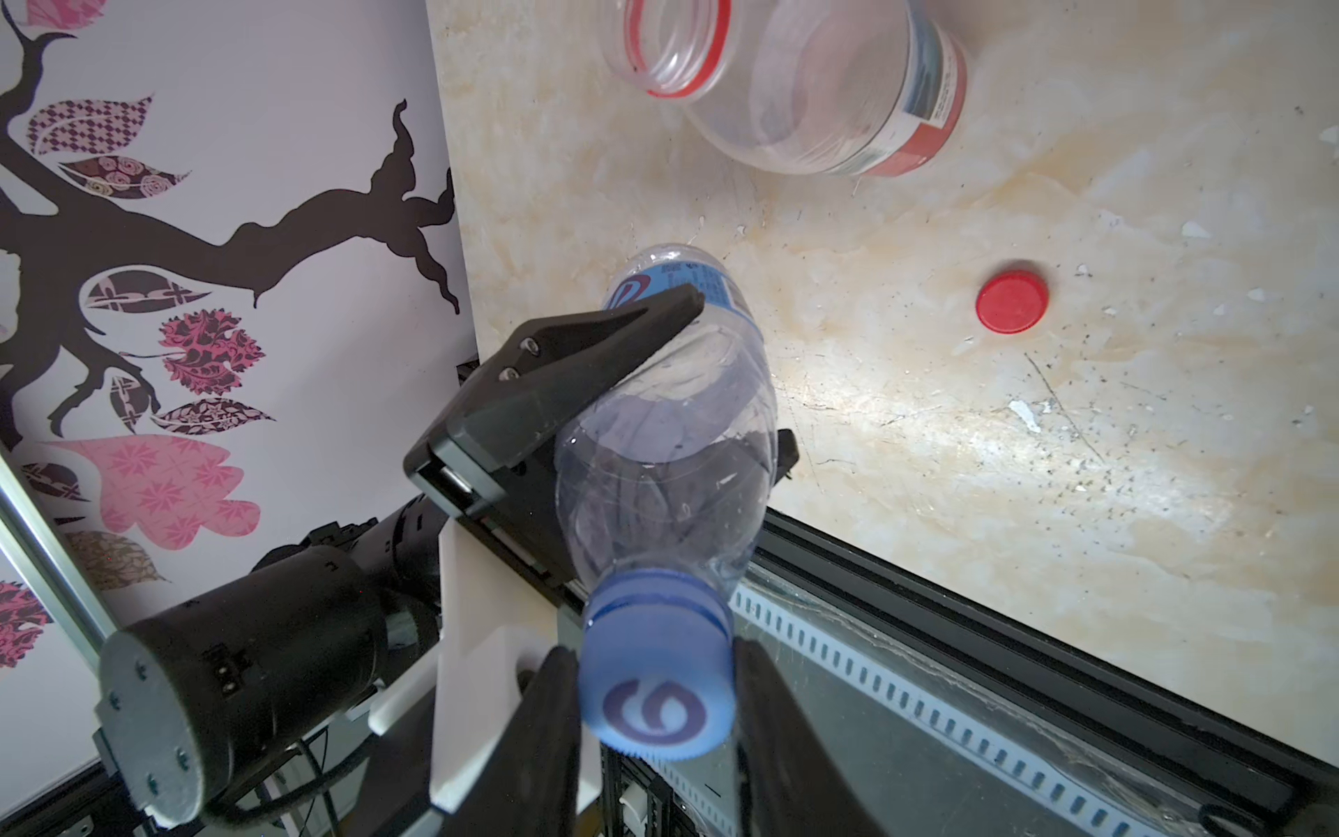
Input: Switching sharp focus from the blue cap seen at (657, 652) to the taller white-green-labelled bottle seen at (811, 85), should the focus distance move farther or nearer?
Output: Farther.
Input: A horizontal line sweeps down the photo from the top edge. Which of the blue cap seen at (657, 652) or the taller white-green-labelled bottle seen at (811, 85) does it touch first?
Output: The taller white-green-labelled bottle.
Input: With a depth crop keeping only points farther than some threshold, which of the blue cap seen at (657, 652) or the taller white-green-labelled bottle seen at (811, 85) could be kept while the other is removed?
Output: The taller white-green-labelled bottle.
